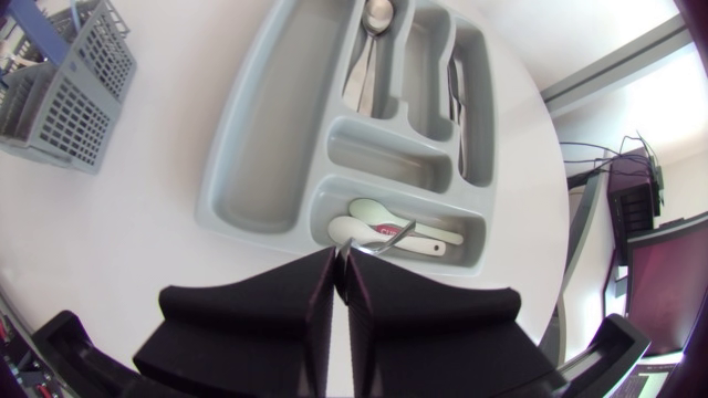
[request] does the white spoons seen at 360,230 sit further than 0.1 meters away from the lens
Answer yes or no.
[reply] yes
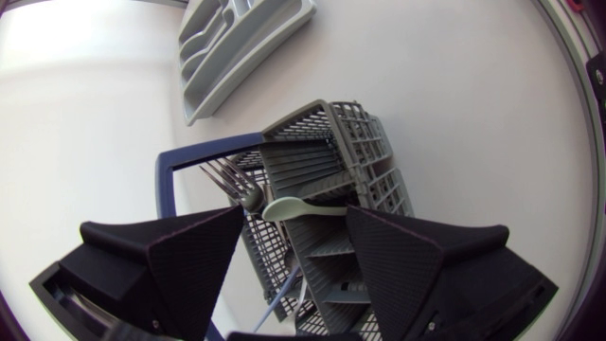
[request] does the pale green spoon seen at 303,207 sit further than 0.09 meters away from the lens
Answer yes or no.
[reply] yes
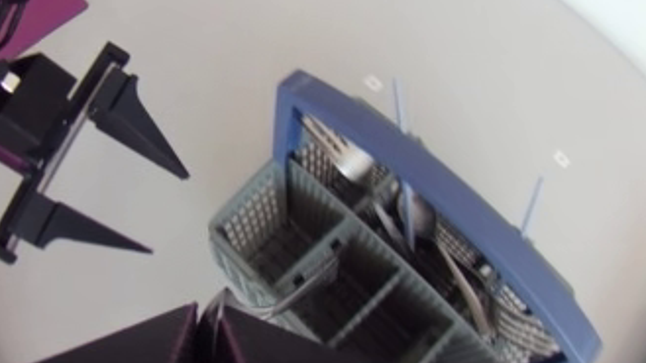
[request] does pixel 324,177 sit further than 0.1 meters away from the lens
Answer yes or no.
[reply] yes
